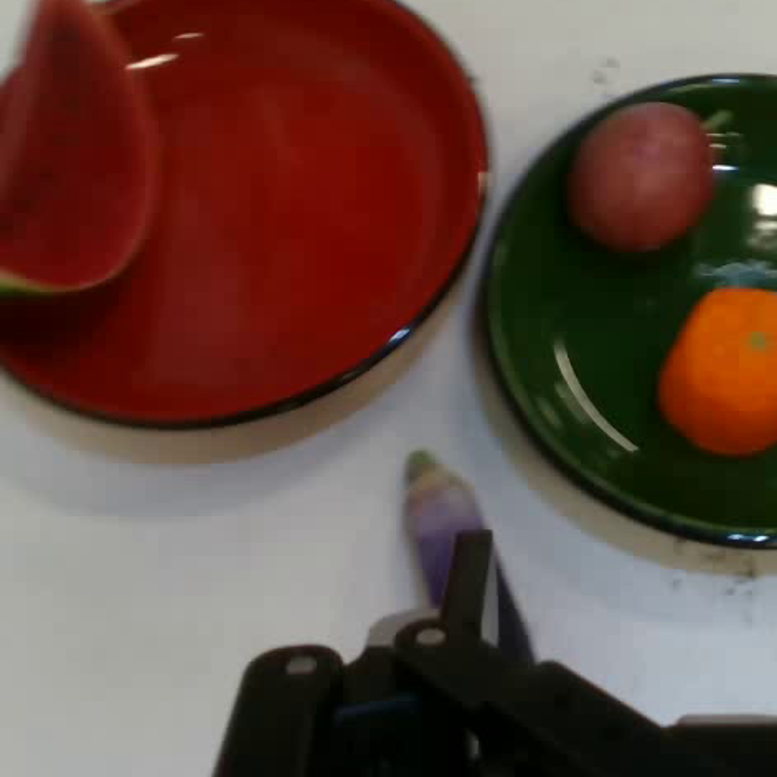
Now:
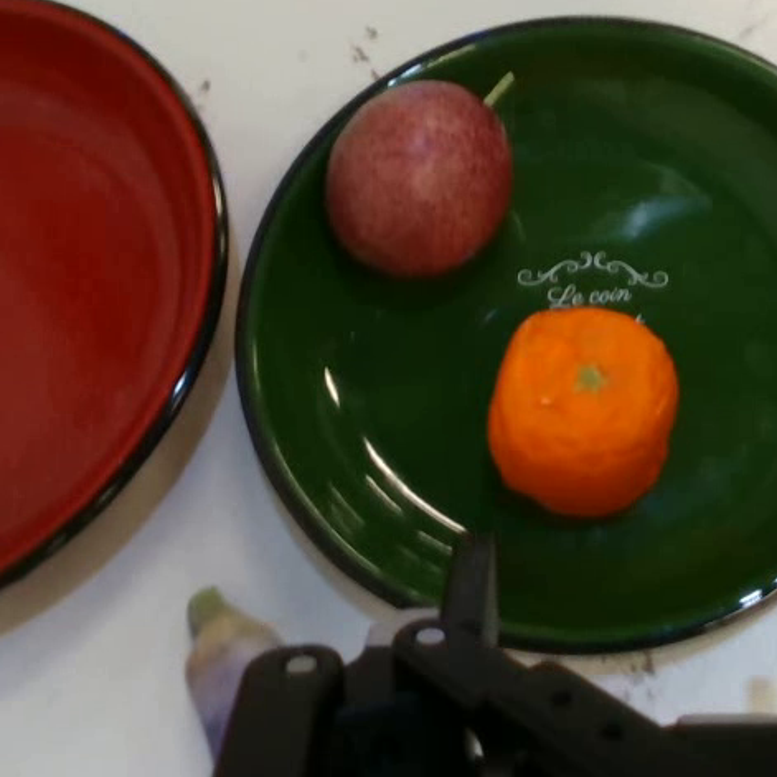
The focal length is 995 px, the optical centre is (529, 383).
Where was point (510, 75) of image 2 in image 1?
[725, 111]
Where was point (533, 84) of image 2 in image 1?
[737, 122]
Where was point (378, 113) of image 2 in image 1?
[626, 120]
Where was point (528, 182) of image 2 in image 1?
[718, 196]
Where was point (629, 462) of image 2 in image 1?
[774, 410]
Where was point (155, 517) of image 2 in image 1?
[394, 392]
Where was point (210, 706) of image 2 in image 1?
[422, 528]
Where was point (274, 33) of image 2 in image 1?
[535, 49]
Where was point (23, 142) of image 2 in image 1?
[333, 97]
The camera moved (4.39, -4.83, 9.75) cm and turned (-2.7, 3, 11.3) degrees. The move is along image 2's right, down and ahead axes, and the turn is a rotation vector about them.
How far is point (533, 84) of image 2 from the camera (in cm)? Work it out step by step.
In image 1: (737, 122)
Lens distortion: small
With the camera's turn undone = (737, 122) rotated by (2.7, -3, -11.3) degrees = (626, 43)
Parallax in x = 626 - 533 = 93 px
Pixels from centre = 626 - 529 = 97 px
Depth = (focal length * move right - pixels from centre * move ahead) / parallax = (995 * 4.39 - 97 * 9.75) / 93 = (4368.05 - 945.75) / 93 = 3422.3 / 93 = 36.8 cm
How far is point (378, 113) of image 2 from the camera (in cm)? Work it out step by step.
In image 1: (626, 120)
Lens distortion: small
With the camera's turn undone = (626, 120) rotated by (2.7, -3, -11.3) degrees = (516, 61)
Parallax in x = 516 - 378 = 138 px
Pixels from centre = 516 - 529 = -13 px
Depth = (focal length * move right - pixels from centre * move ahead) / parallax = (995 * 4.39 - (-13) * 9.75) / 138 = (4368.05 - (-126.75)) / 138 = 4494.8 / 138 = 32.6 cm
